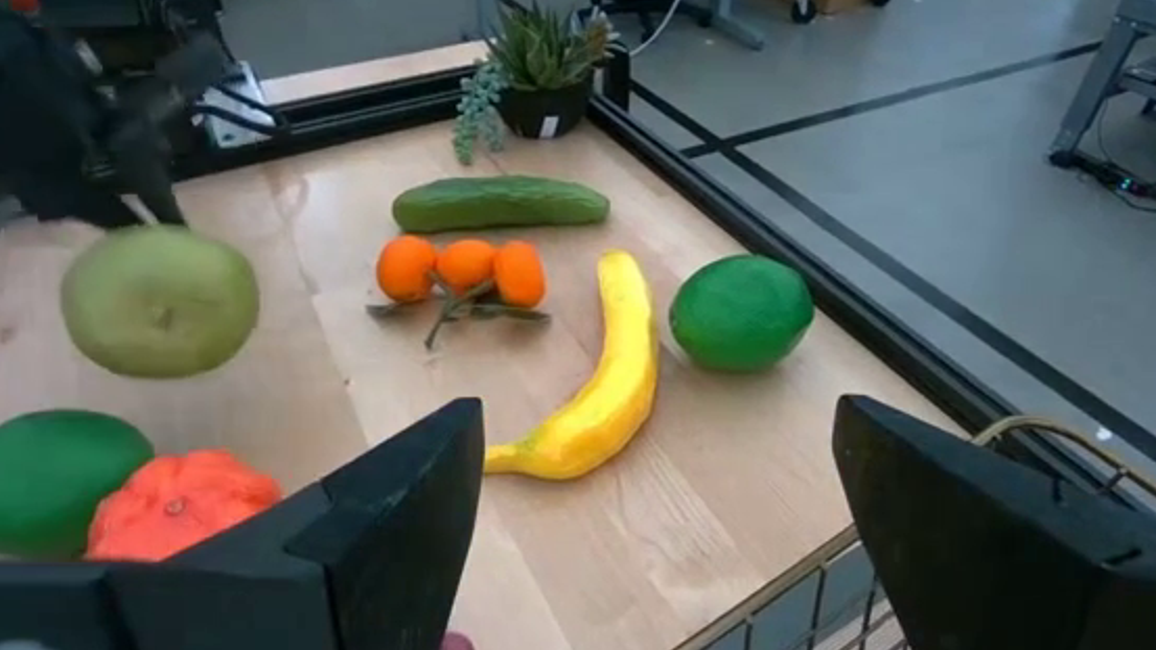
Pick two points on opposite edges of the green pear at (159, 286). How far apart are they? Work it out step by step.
Physical size ≈ 6.9 cm
Opposite edges: (159, 226), (159, 377)
Size in the image = 377 - 226 = 151 px
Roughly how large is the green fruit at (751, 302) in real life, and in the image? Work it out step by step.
Physical size ≈ 7.5 cm
Opposite edges: (694, 360), (786, 268)
Size in the image = √((786 - 694)² + (360 - 268)²) = 130 px
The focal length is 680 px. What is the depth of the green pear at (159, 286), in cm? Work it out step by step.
Distance from the camera = focal length · physical size / size in the image = 680 · 6.9 / 151 = 31.1 cm
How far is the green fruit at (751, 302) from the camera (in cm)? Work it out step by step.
Distance from the camera = focal length · physical size / size in the image = 680 · 7.5 / 130 = 39.2 cm
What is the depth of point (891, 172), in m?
2.251
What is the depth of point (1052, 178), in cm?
224.4
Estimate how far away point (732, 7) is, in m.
3.461
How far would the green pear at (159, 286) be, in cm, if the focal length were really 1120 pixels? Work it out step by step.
Distance from the camera = focal length · physical size / size in the image = 1120 · 6.9 / 151 = 51.2 cm
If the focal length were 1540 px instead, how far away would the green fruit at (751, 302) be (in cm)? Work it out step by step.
Distance from the camera = focal length · physical size / size in the image = 1540 · 7.5 / 130 = 88.8 cm
